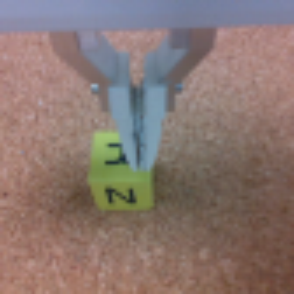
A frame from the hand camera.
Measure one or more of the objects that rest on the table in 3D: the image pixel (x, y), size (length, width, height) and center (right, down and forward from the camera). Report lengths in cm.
yellow letter cube: [113, 183], [3.6, 3.3, 3.6], [-1.3, 1.6, 22.0] cm

